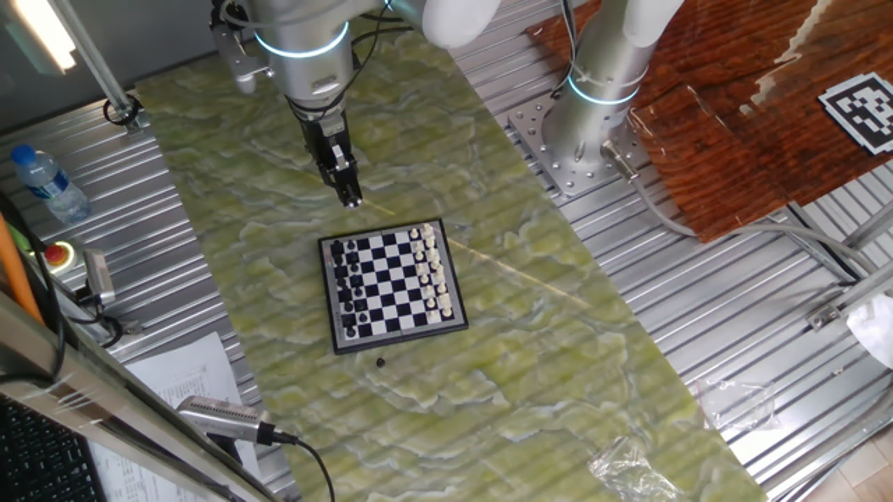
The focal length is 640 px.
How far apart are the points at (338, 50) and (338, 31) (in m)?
0.026
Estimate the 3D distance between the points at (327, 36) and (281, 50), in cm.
5.6
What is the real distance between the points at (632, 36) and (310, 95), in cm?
50.0
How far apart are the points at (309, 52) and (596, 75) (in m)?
0.534
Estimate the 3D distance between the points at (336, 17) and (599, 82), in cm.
52.7
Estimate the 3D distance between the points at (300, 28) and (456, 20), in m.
0.158
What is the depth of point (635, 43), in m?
0.965
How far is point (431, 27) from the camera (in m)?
0.629
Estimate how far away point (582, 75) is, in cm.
106.1
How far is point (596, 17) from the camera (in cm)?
97.9
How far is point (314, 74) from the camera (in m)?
0.707
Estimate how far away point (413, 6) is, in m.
0.629
